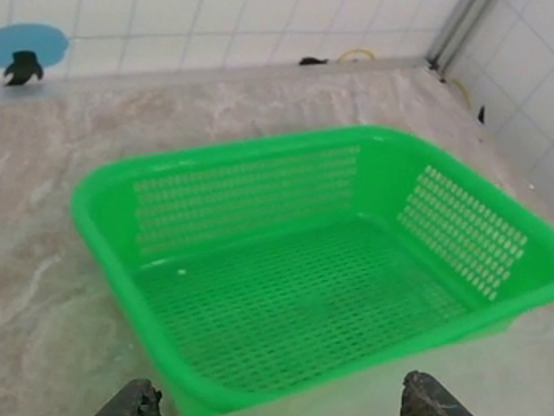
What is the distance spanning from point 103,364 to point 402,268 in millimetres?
318

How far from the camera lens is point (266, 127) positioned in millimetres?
733

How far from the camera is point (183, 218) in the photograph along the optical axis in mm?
563

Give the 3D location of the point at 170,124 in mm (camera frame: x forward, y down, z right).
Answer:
(683, -92, -116)

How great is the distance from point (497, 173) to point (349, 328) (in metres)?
0.368

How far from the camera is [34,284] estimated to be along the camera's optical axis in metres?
0.510

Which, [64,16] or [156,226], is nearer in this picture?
[156,226]

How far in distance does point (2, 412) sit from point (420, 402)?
1.409ft

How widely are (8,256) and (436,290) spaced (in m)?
0.406

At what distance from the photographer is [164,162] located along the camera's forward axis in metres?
0.515

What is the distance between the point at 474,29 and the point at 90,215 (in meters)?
0.715

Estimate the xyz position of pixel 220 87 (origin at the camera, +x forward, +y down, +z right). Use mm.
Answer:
(753, -146, -69)

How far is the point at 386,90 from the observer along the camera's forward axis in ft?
2.848

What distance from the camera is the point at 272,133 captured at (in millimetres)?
730

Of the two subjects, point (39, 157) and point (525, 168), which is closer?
point (39, 157)

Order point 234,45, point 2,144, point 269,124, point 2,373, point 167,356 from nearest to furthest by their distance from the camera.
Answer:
point 167,356, point 2,373, point 2,144, point 269,124, point 234,45

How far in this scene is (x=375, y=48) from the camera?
930 millimetres

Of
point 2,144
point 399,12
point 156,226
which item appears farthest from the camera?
point 399,12

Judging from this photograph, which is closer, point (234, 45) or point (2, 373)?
point (2, 373)

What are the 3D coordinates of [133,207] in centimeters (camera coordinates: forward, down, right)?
(51.9, -0.1, -11.9)

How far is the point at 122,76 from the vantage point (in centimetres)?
72.8

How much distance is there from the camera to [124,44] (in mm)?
702

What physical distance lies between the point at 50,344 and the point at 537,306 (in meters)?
0.402
